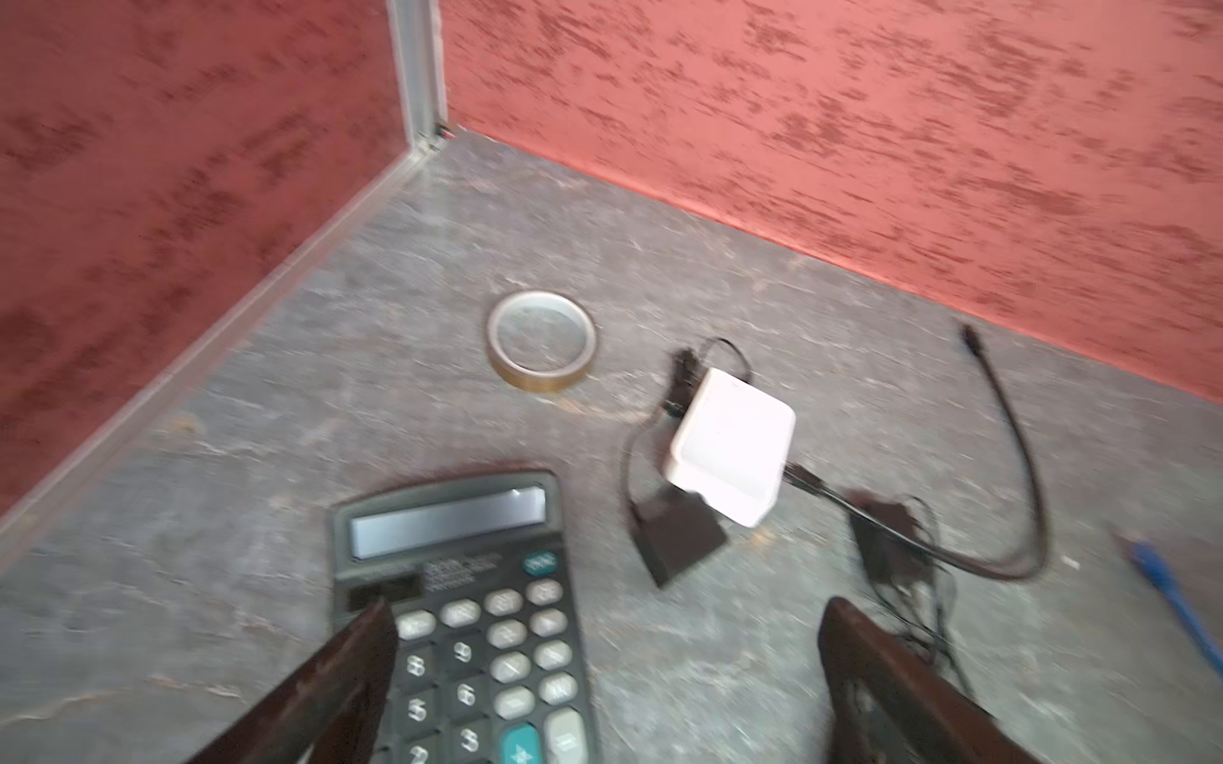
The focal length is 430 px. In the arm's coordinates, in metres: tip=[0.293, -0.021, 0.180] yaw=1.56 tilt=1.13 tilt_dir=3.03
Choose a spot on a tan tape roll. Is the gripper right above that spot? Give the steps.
Tan tape roll: at (532, 380)
Going straight down, the gripper lands at: (539, 686)
Gap right in the picture ~ -0.020 m
Gap up in the picture ~ 0.180 m
Picture right, in the arm's axes = (cos(yaw), sin(yaw)) = (cos(1.56), sin(1.56)) = (0.011, 1.000)
Picture up, in the arm's axes = (-sin(yaw), cos(yaw)) = (-1.000, 0.011)
Move = gap right * picture right + gap up * picture up = -0.020 * (0.011, 1.000) + 0.180 * (-1.000, 0.011) = (-0.180, -0.018) m
New position = tip + move = (0.293, -0.021) + (-0.180, -0.018) = (0.113, -0.039) m
Length of the move = sqrt((-0.180)**2 + (-0.018)**2) = 0.181 m
Lined up (within 0.02 m)? 0.181 >= 0.02, so no
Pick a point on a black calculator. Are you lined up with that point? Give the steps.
Black calculator: at (456, 547)
Going straight down, the gripper lands at: (539, 686)
Gap right in the picture ~ -0.051 m
Gap up in the picture ~ 0.057 m
Picture right, in the arm's axes = (cos(yaw), sin(yaw)) = (cos(1.56), sin(1.56)) = (0.011, 1.000)
Picture up, in the arm's axes = (-sin(yaw), cos(yaw)) = (-1.000, 0.011)
Move = gap right * picture right + gap up * picture up = -0.051 * (0.011, 1.000) + 0.057 * (-1.000, 0.011) = (-0.058, -0.050) m
New position = tip + move = (0.293, -0.021) + (-0.058, -0.050) = (0.235, -0.071) m
Length of the move = sqrt((-0.058)**2 + (-0.050)**2) = 0.077 m
Lined up (within 0.02 m)? 0.077 >= 0.02, so no
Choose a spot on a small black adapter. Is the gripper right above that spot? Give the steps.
Small black adapter: at (677, 534)
Going straight down, the gripper lands at: (539, 686)
Gap right in the picture ~ 0.077 m
Gap up in the picture ~ 0.073 m
Picture right, in the arm's axes = (cos(yaw), sin(yaw)) = (cos(1.56), sin(1.56)) = (0.011, 1.000)
Picture up, in the arm's axes = (-sin(yaw), cos(yaw)) = (-1.000, 0.011)
Move = gap right * picture right + gap up * picture up = 0.077 * (0.011, 1.000) + 0.073 * (-1.000, 0.011) = (-0.072, 0.078) m
New position = tip + move = (0.293, -0.021) + (-0.072, 0.078) = (0.221, 0.057) m
Length of the move = sqrt((-0.072)**2 + 0.078**2) = 0.106 m
Lined up (within 0.02 m)? 0.106 >= 0.02, so no
